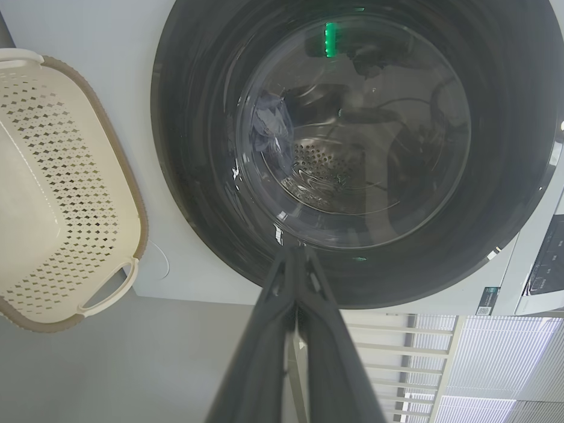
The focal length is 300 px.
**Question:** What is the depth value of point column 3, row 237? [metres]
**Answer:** It's 0.413 metres away.

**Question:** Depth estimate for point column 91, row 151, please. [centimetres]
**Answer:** Point column 91, row 151 sits about 43.0 centimetres away.

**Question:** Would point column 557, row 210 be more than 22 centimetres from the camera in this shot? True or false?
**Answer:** true

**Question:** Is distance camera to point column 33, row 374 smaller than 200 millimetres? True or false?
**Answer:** false

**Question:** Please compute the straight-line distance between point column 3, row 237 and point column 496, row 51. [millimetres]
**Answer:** Somewhere around 627 millimetres.

